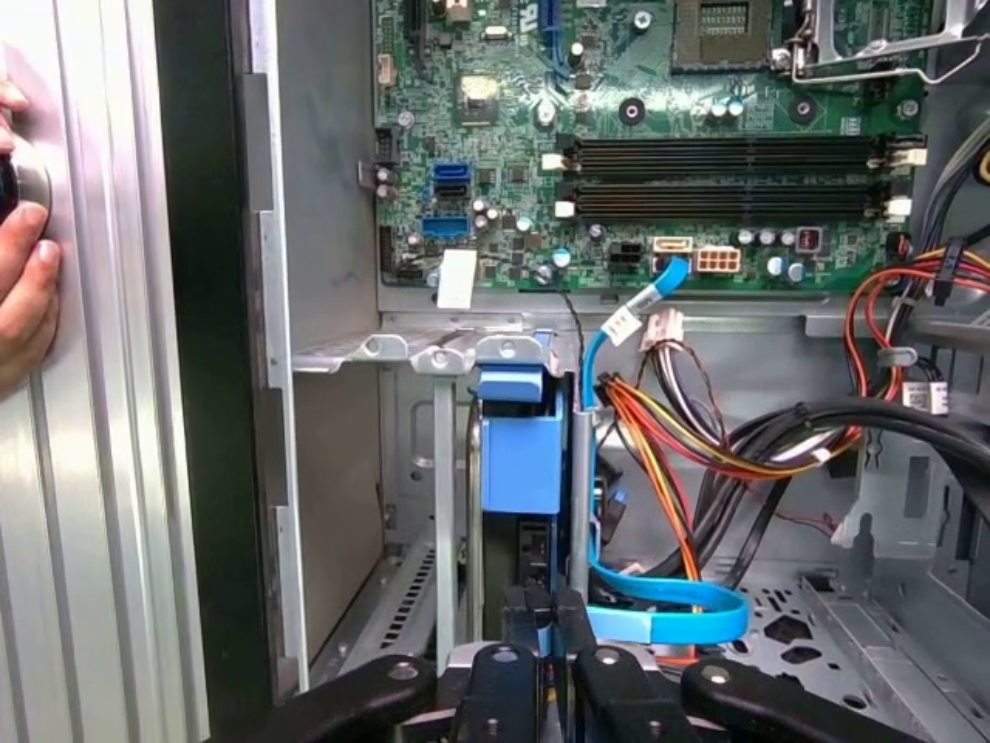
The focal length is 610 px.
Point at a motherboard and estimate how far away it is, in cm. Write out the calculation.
Position in the image: (582, 143)
Edge pixels: (376, 146), (922, 146)
Apparent size = 922 - 376 = 546 px
Physical size ~ 23.6 cm
Distance = focal length * physical size / apparent size = 610 * 23.6 / 546 = 26.4 cm
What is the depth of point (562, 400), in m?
0.167
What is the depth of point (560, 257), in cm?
28.3
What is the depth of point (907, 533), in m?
0.251
